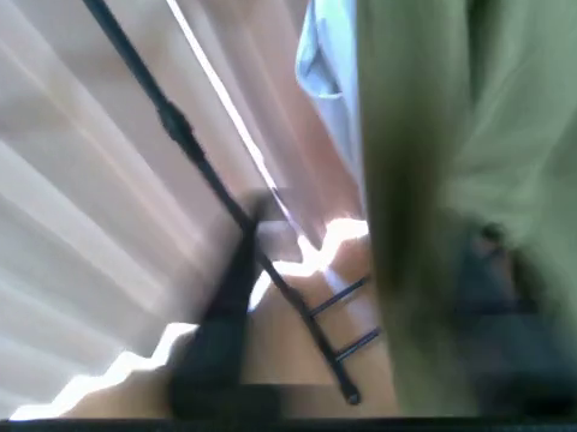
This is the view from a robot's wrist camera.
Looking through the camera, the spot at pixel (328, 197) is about 118.9 centimetres away.
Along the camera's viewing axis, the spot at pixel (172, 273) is 114.3 centimetres out.
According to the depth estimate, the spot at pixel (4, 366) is 107.6 centimetres from the camera.
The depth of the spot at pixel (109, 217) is 94.4 centimetres.
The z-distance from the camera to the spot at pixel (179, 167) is 94.4 centimetres.
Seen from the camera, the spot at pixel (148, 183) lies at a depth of 93.3 centimetres.
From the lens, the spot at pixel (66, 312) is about 106.0 centimetres away.
